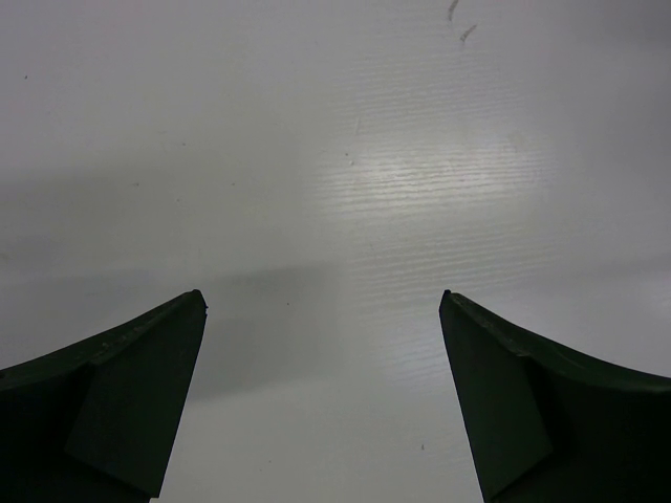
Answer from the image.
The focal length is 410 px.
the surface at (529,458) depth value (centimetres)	8.1
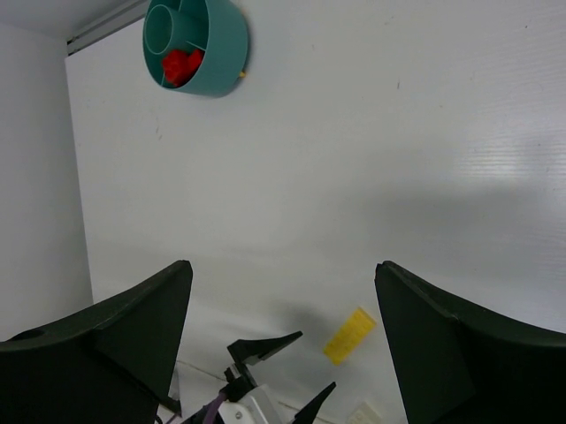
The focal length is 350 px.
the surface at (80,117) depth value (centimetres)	84.7
